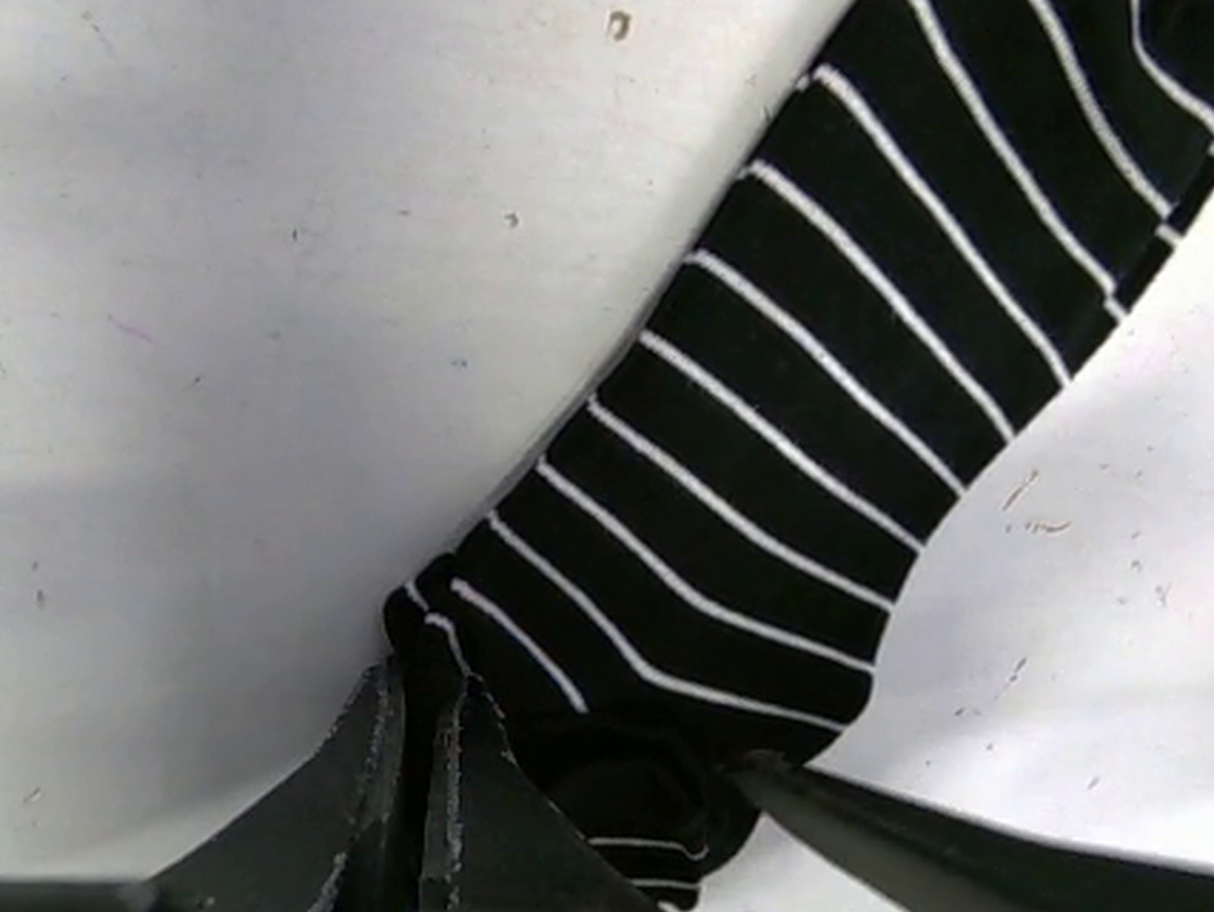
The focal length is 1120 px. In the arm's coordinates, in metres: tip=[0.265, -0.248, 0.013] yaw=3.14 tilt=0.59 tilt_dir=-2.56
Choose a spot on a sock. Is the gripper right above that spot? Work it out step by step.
Sock: pixel (1015, 121)
Going straight down, the gripper lands at: (410, 667)
Offset right in the image ~ 0.087 m
Offset up in the image ~ 0.065 m
Image right, in the arm's axes = (cos(yaw), sin(yaw)) = (cos(3.14), sin(3.14)) = (-1.000, 0.002)
Image up, in the arm's axes = (-sin(yaw), cos(yaw)) = (-0.002, -1.000)
Move = offset right * image right + offset up * image up = 0.087 * (-1.000, 0.002) + 0.065 * (-0.002, -1.000) = (-0.087, -0.065) m
Goal = tip + move = (0.265, -0.248) + (-0.087, -0.065) = (0.178, -0.313) m
Distance to move = sqrt((-0.087)**2 + (-0.065)**2) = 0.109 m
Lined up (within 0.02 m)? 0.109 >= 0.02, so no
